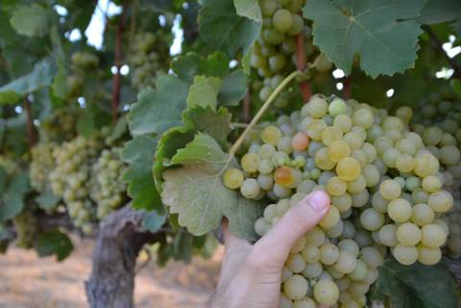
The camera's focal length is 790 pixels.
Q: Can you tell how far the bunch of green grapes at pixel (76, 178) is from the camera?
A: Estimated at 1.640 meters.
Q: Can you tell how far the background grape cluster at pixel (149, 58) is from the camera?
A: Estimated at 1.645 meters.
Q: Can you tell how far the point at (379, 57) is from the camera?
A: Estimated at 1.068 meters.
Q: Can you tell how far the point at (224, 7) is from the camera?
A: Estimated at 1.202 meters.
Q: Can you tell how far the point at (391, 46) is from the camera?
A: Estimated at 1.064 meters.
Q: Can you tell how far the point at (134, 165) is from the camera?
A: Estimated at 1.196 meters.
